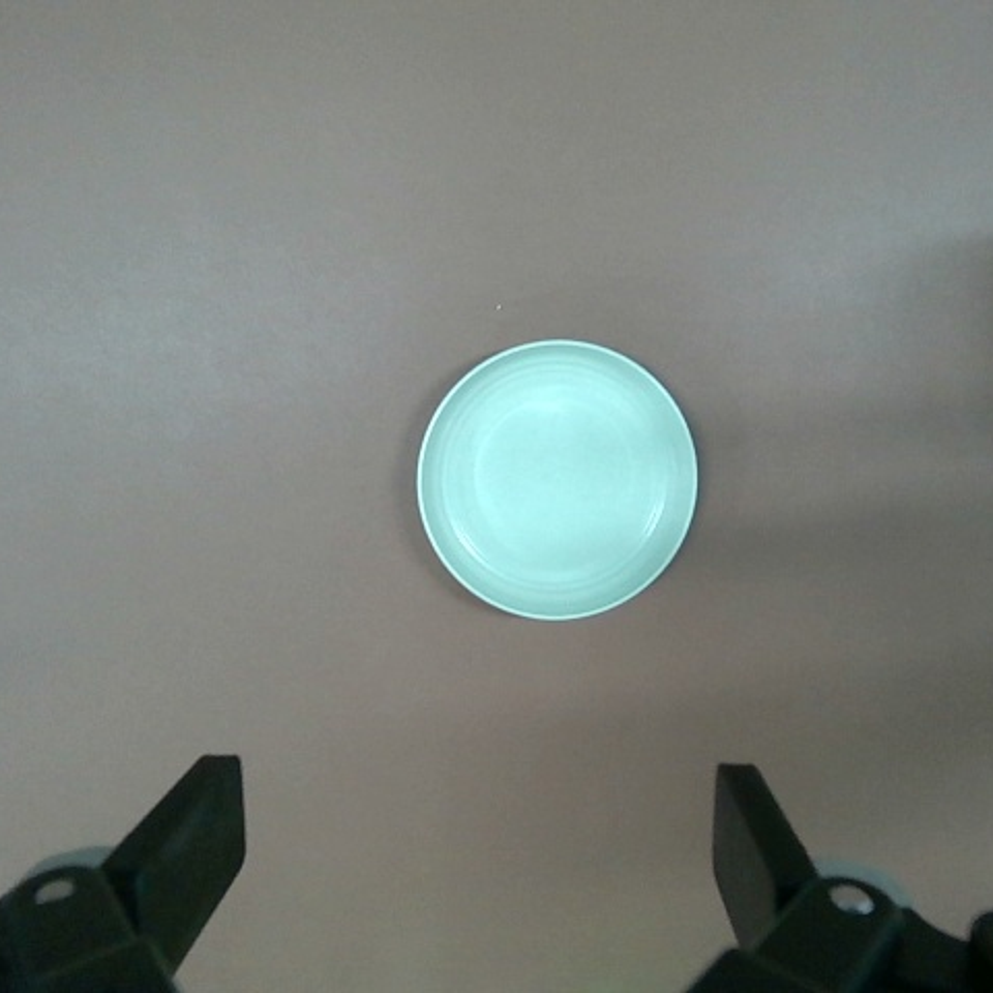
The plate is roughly 17.9 centimeters across.
